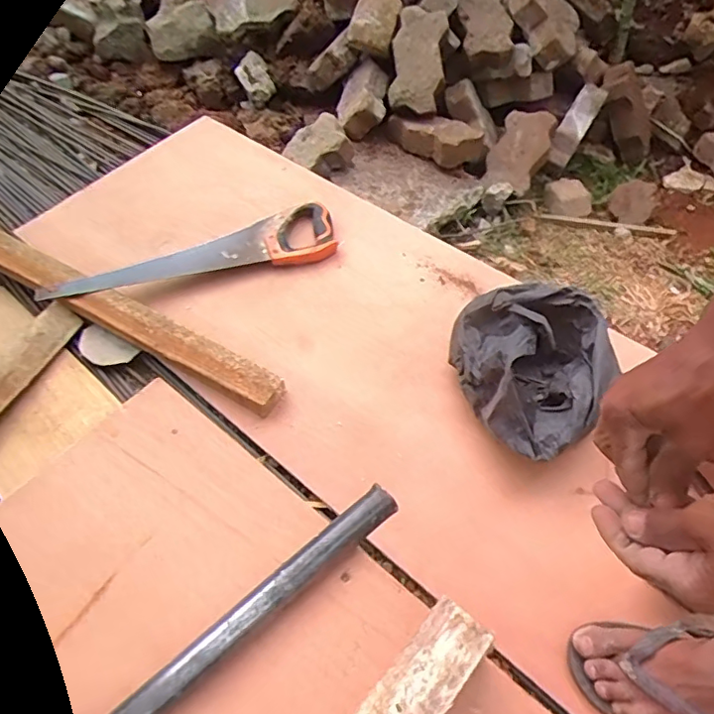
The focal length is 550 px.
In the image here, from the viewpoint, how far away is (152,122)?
1.28m

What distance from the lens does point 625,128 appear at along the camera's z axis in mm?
1286

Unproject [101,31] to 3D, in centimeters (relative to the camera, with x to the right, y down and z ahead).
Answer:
(-58.8, -75.0, 127.5)

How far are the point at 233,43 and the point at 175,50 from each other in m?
0.14

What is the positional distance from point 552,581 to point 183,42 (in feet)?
4.52

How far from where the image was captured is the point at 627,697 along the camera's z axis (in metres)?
0.58

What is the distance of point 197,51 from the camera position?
1336 mm

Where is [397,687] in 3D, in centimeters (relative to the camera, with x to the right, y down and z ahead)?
(2.3, 19.3, 32.3)

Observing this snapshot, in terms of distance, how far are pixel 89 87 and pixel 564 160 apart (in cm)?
112.4

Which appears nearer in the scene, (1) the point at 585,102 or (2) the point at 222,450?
(2) the point at 222,450

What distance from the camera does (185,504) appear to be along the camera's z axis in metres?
0.46

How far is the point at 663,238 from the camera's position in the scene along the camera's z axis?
1.16 meters

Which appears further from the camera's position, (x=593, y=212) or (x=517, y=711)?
(x=593, y=212)

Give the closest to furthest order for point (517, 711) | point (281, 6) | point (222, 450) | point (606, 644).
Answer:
point (517, 711)
point (222, 450)
point (606, 644)
point (281, 6)

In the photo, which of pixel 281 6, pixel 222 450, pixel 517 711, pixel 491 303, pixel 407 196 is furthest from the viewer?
pixel 281 6

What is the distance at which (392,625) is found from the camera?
395mm

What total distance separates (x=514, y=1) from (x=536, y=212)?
1.503ft

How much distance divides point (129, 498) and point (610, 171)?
4.261 feet

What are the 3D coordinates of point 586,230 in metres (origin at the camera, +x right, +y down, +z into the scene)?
(0.493, -0.272, 1.189)

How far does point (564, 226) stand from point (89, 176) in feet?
3.36

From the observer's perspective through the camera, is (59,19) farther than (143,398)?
Yes

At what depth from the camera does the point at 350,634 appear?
0.40 meters

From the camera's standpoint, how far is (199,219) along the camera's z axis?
40.90 inches
